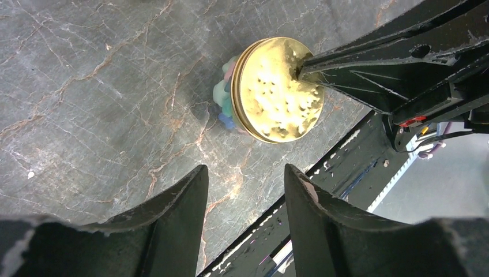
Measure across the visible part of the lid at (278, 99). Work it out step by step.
True size: about 7.9 cm
Edges: (272, 38), (283, 142)
Size in the image = sqrt((283 - 272)^2 + (142 - 38)^2) = 105 px
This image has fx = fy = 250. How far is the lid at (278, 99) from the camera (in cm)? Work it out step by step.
Distance from the camera = focal length * true size / size in the image = 250 * 7.9 / 105 = 18.8 cm
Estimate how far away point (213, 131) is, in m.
0.238
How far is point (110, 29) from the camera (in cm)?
18.8
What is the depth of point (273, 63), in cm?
18.8
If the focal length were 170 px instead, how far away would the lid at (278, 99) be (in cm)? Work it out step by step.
Distance from the camera = focal length * true size / size in the image = 170 * 7.9 / 105 = 12.8 cm
